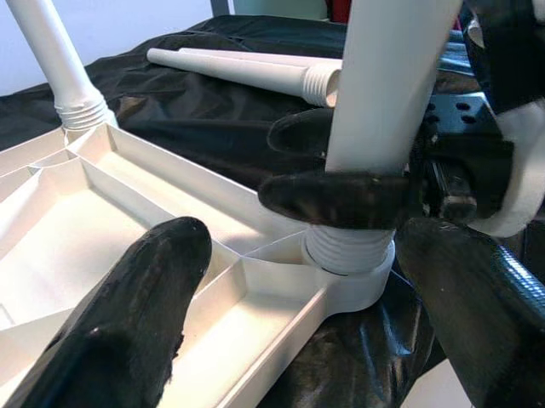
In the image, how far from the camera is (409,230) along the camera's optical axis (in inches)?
3.73

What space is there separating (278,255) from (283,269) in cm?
1.6

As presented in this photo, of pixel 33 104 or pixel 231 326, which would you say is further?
pixel 33 104

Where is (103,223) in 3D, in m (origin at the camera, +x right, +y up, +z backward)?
(-0.127, -0.013, -0.251)

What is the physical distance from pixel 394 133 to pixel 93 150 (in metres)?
0.28

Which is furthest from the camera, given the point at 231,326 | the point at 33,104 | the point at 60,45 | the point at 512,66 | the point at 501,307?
the point at 33,104

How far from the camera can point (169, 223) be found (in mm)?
88

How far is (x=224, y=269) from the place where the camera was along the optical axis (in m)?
0.20

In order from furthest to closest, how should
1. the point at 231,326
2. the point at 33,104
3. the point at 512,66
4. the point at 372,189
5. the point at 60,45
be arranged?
1. the point at 33,104
2. the point at 60,45
3. the point at 231,326
4. the point at 372,189
5. the point at 512,66

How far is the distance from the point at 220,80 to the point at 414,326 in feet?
1.37

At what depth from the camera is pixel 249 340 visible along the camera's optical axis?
178mm

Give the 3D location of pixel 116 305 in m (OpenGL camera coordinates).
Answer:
(-0.029, -0.018, -0.061)

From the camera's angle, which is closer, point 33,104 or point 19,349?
point 19,349

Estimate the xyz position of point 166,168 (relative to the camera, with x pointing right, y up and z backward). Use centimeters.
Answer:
(-9.2, 3.0, -28.8)

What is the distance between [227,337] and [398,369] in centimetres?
9.0

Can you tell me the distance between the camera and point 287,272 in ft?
0.63

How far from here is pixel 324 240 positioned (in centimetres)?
18.3

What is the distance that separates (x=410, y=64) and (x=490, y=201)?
6.5cm

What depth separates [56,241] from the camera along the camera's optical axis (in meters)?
0.24

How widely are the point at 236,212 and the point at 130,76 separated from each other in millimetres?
397

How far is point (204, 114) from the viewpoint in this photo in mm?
401

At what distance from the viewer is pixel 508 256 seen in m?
0.07
